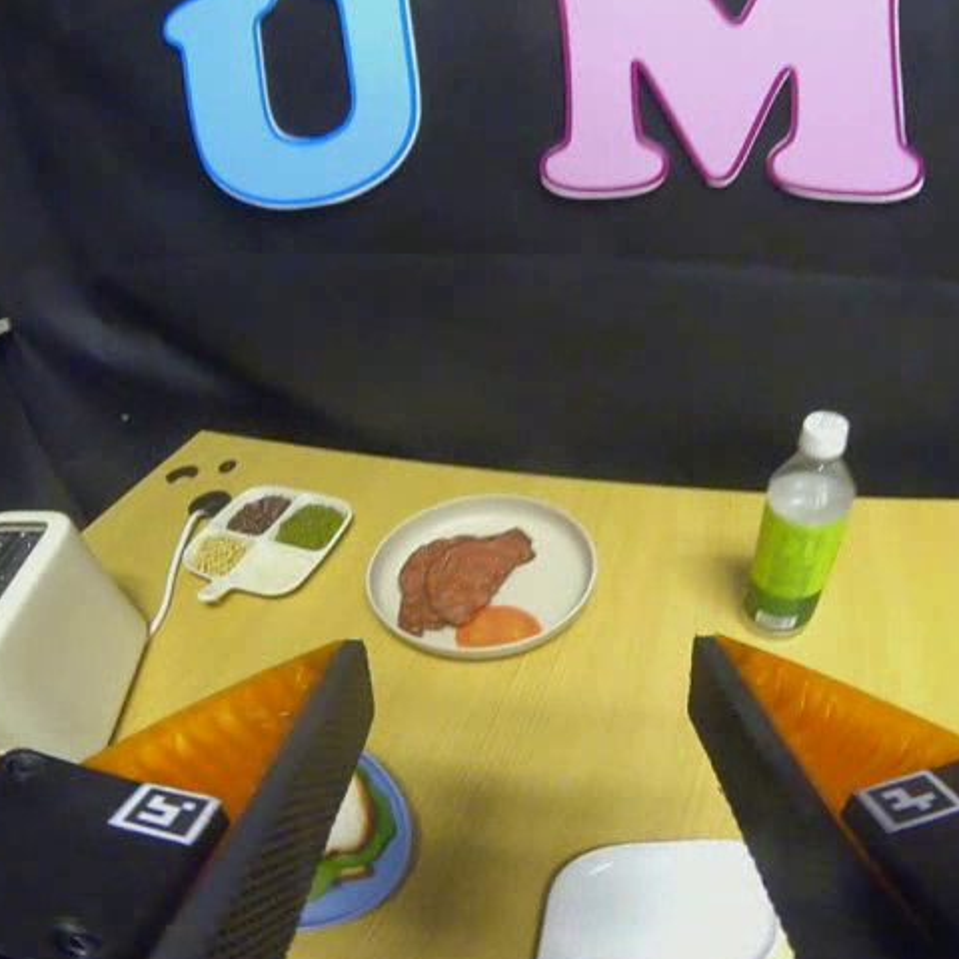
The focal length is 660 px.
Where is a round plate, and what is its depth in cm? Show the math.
Position in the image: (548, 582)
Edge pixels: (368, 577), (594, 577)
Size in the image = 594 − 368 = 226 px
Physical size ≈ 19.9 cm
Depth = focal length × physical size ÷ size in the image = 660 × 19.9 ÷ 226 = 58.1 cm
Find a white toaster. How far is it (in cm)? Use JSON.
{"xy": [14, 648], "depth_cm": 30.1}
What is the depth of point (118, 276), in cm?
77.5
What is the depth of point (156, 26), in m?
0.563
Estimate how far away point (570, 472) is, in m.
0.756
